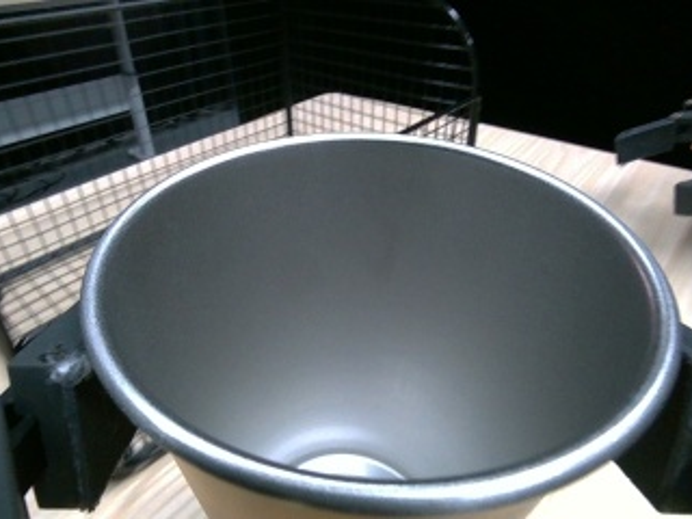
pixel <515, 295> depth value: 4 in.
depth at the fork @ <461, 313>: Not in the image.
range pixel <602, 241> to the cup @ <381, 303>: 2 in.
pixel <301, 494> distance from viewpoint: 2 in.
